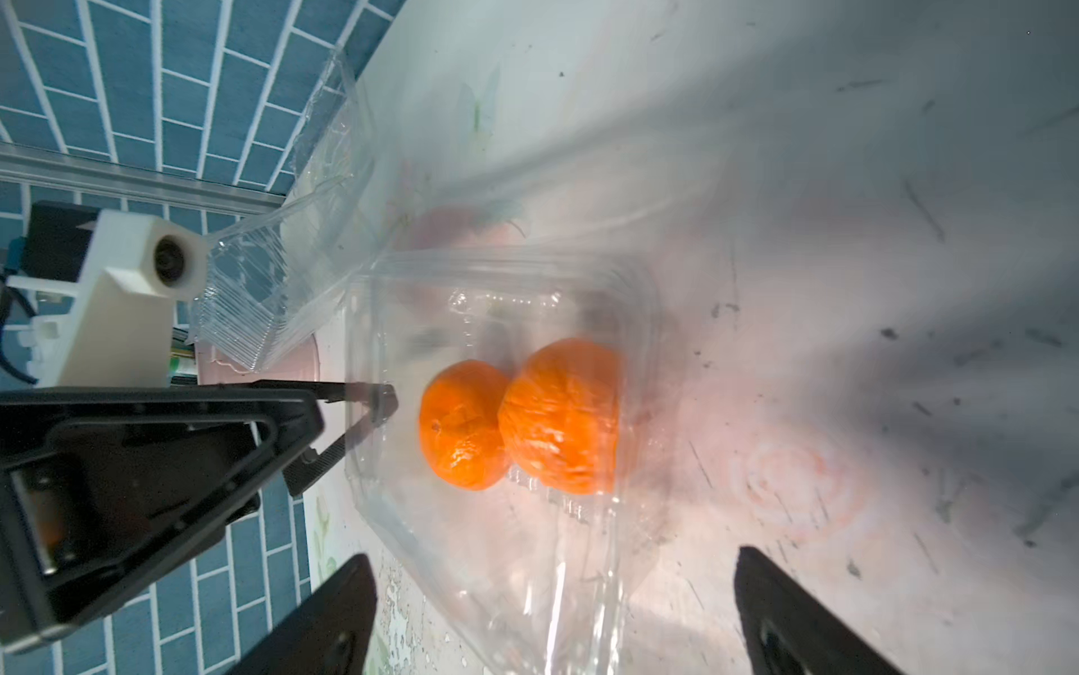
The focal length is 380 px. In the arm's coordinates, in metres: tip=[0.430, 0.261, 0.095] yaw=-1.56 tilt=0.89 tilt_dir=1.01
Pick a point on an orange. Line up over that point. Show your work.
Orange: at (560, 404)
Going straight down, the gripper lands at: (689, 483)
Gap right in the image: about -0.032 m
Gap up in the image: about 0.029 m
Image right, in the arm's axes = (cos(yaw), sin(yaw)) = (cos(-1.56), sin(-1.56)) = (0.011, -1.000)
Image up, in the arm's axes = (-sin(yaw), cos(yaw)) = (1.000, 0.011)
Move = gap right * image right + gap up * image up = -0.032 * (0.011, -1.000) + 0.029 * (1.000, 0.011) = (0.029, 0.032) m
New position = tip + move = (0.430, 0.261) + (0.029, 0.032) = (0.459, 0.293) m
Length of the move = sqrt(0.029^2 + 0.032^2) = 0.043 m
Lined up to begin with (within 0.02 m)? 0.043 >= 0.02, so no
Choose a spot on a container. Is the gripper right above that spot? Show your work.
Container: at (522, 556)
Going straight down, the gripper lands at: (689, 483)
Gap right in the image: about -0.100 m
Gap up in the image: about -0.067 m
Image right, in the arm's axes = (cos(yaw), sin(yaw)) = (cos(-1.56), sin(-1.56)) = (0.011, -1.000)
Image up, in the arm's axes = (-sin(yaw), cos(yaw)) = (1.000, 0.011)
Move = gap right * image right + gap up * image up = -0.100 * (0.011, -1.000) + (-0.067) * (1.000, 0.011) = (-0.068, 0.099) m
New position = tip + move = (0.430, 0.261) + (-0.068, 0.099) = (0.362, 0.360) m
Length of the move = sqrt((-0.068)^2 + 0.099^2) = 0.120 m
Lined up (within 0.02 m)? 0.120 >= 0.02, so no
